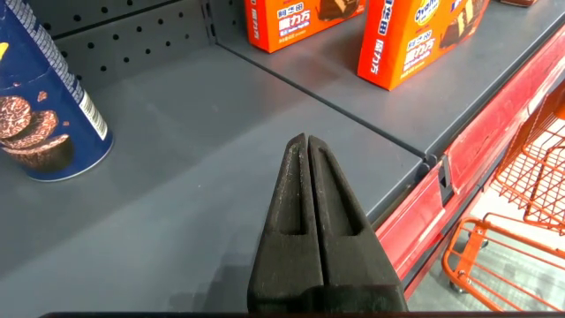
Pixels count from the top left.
How far from the camera would you say the spot at pixel x=194, y=177 is? Roughly is fine. about 22 centimeters
Please tell me the depth of the blue cookie can @ x=44, y=97 as seen from the camera. Roughly is fine. about 18 centimeters
Along the viewing direction, how far away is the spot at pixel x=56, y=211? Roughly is fine. about 20 centimeters
Need depth of the spot at pixel x=517, y=29 from the camera. Roughly is fine. about 36 centimeters
What distance is the spot at pixel x=169, y=235 from the camera at? Roughly is fine. about 19 centimeters
Estimate the real-world distance between the blue cookie can @ x=44, y=97 and the spot at pixel x=56, y=211. Roughly is fine. about 8 centimeters
Under 40 centimeters from the camera, the spot at pixel x=191, y=297? Write 1 for yes and 0 for no. 1
The spot at pixel x=266, y=159 is how far from the camera? Roughly is fine. about 23 centimeters
